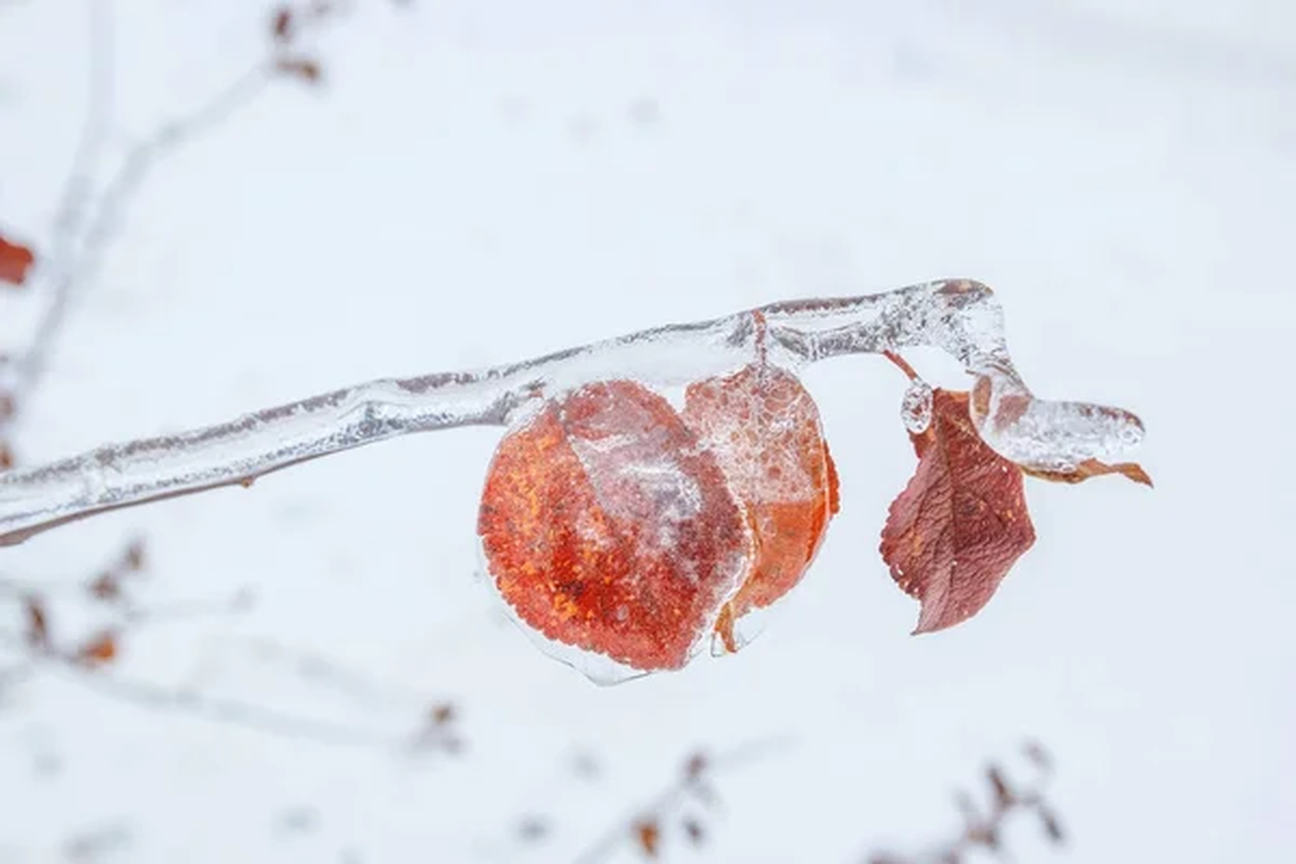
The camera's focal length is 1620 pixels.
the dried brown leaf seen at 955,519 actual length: 1.5 inches
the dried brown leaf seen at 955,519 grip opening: 0.9 inches
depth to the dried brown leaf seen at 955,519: 10.3 inches
